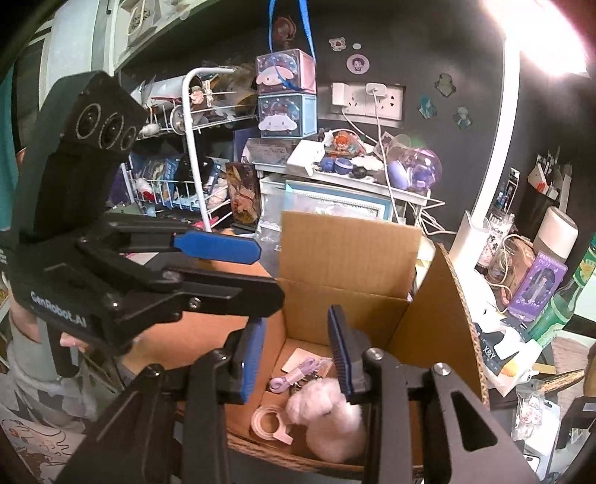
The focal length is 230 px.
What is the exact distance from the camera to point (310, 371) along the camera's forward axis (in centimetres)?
23.0

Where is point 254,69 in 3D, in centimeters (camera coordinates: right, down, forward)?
(-9.6, -41.2, 38.6)

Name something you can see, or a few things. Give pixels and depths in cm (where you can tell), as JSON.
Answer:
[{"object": "pink fluffy plush", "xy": [332, 413], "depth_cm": 16.1}, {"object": "wire rack", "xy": [179, 179]}, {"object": "tape roll", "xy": [270, 423], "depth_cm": 18.9}, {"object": "purple keychain", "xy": [294, 374], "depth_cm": 22.4}]

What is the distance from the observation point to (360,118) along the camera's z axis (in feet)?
1.44

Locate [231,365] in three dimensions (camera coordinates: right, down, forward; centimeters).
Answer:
(-2.4, 4.2, 7.4)

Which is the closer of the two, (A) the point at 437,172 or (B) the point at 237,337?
(B) the point at 237,337

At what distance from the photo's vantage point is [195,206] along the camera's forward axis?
453mm

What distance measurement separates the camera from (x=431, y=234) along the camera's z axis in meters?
0.41

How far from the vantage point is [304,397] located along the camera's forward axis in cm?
18.0

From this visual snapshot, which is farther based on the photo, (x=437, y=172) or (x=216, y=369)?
(x=437, y=172)

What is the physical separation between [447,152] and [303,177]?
12.47 inches

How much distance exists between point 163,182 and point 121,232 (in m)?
0.44

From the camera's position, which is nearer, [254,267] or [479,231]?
[254,267]

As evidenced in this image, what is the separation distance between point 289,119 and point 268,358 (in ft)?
1.23

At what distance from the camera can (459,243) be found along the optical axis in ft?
1.05

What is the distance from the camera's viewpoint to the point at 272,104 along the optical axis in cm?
35.7

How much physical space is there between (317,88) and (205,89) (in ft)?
0.83

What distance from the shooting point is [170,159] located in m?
0.43
